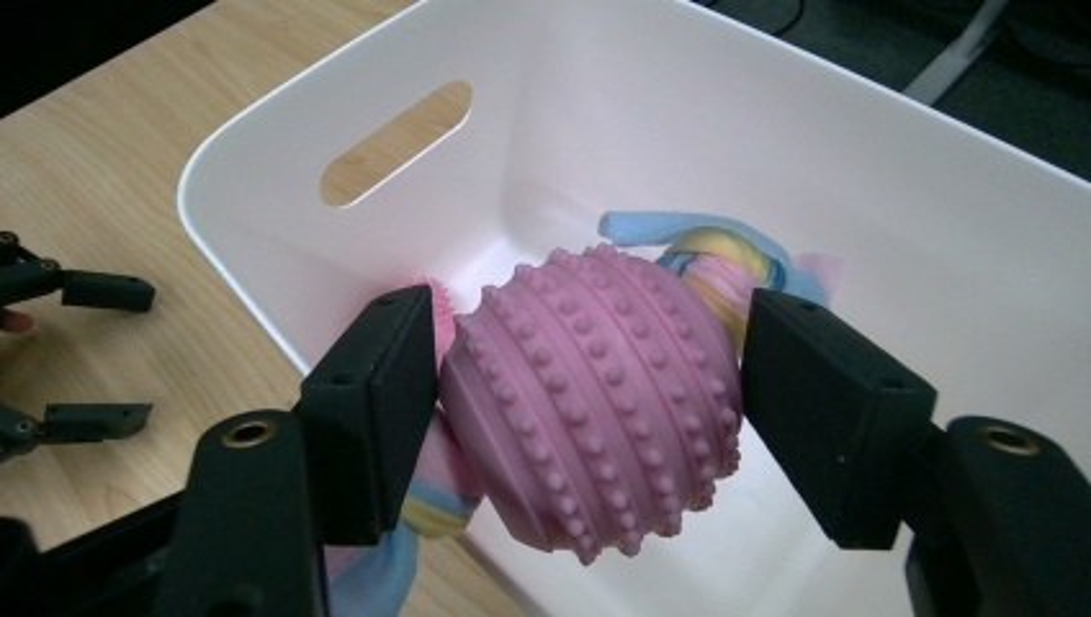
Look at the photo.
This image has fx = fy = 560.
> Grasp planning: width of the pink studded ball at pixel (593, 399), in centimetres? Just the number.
4.8
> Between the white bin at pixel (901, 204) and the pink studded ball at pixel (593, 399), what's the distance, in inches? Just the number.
6.6
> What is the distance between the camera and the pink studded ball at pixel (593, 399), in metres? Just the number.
0.086
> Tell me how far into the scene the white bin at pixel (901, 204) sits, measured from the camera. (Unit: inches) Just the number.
7.7
